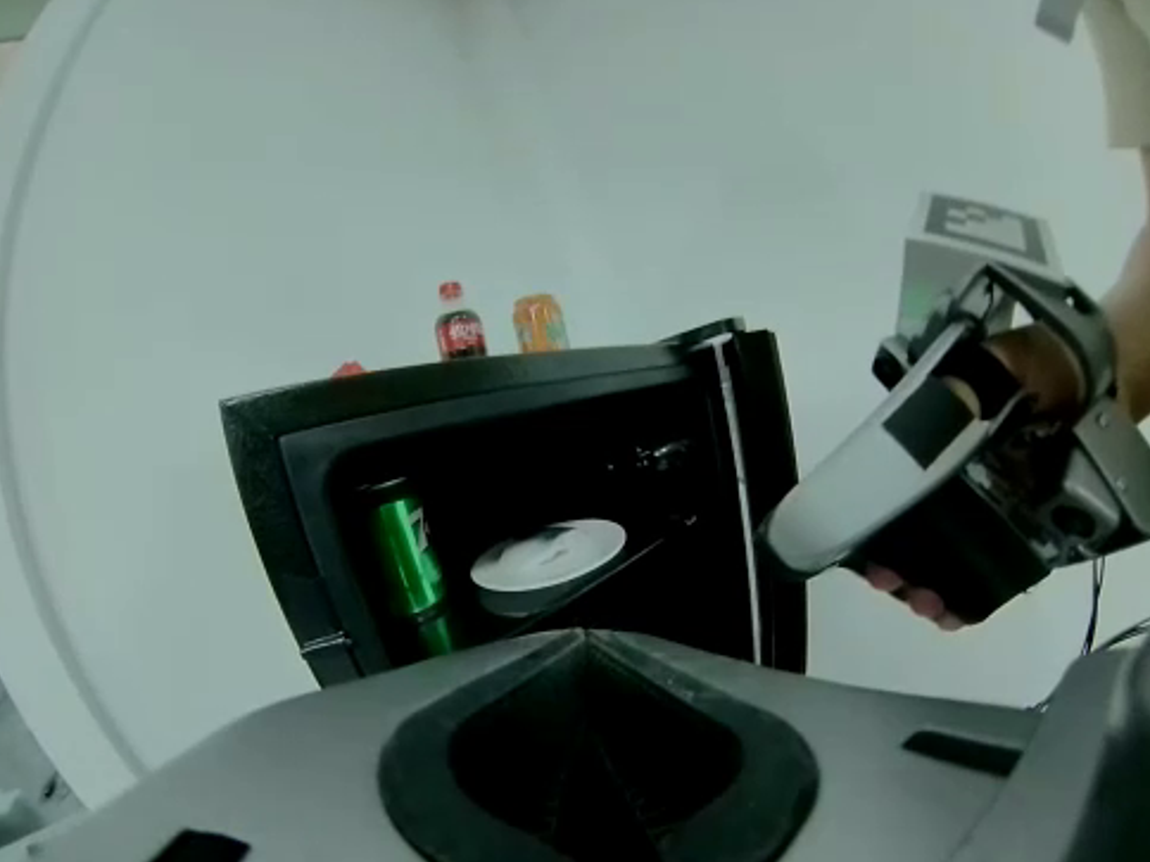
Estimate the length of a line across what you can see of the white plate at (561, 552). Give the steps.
Actual size ≈ 14.1 cm
Opposite edges: (475, 582), (624, 532)
Apparent size = √((624 - 475)² + (582 - 532)²) = 157 px
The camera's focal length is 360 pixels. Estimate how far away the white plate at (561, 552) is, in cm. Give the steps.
Depth = focal length × actual size / apparent size = 360 × 14.1 / 157 = 32.3 cm
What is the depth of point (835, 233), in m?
0.487
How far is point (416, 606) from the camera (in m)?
0.271
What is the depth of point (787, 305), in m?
0.562
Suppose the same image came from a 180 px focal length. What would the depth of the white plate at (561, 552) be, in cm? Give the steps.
Depth = focal length × actual size / apparent size = 180 × 14.1 / 157 = 16.2 cm
